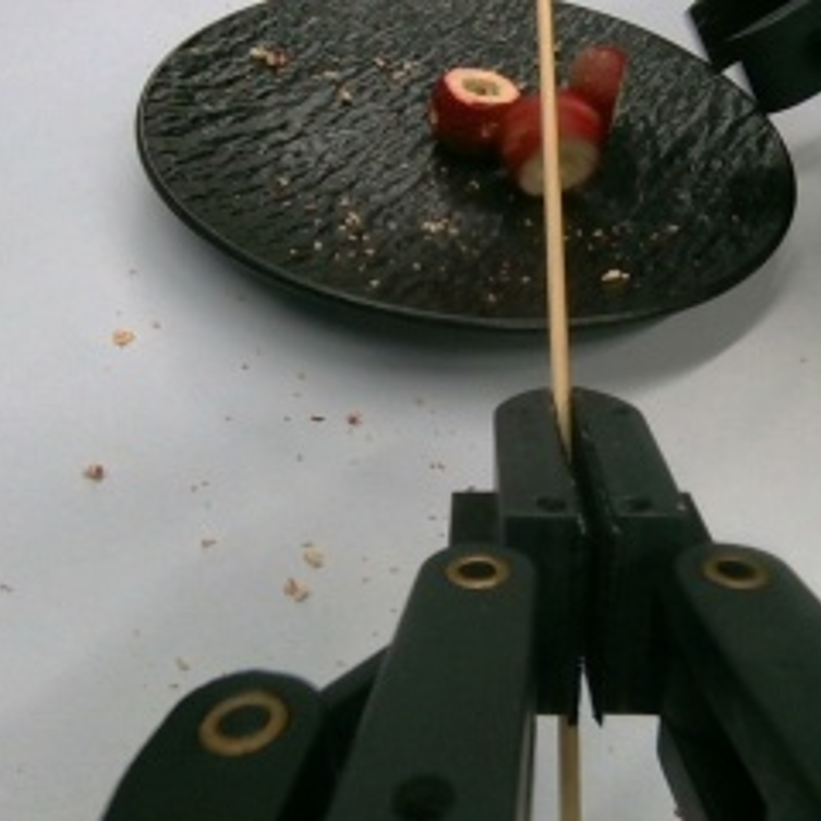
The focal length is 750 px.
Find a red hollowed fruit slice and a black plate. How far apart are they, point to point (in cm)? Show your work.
Red hollowed fruit slice: at (473, 94), depth: about 23.7 cm
Black plate: at (295, 162), depth: about 22.9 cm
Difference in the image plane: about 6.0 cm
Depth difference = 23.7 - 22.9 = 0.8 cm
Straight-line distance = sqrt(difference in the image plane^2 + depth difference^2) = sqrt(6.0^2 + 0.8^2) = 6.1 cm
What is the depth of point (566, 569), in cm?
7.8
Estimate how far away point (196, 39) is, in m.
0.252
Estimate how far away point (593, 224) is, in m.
0.228
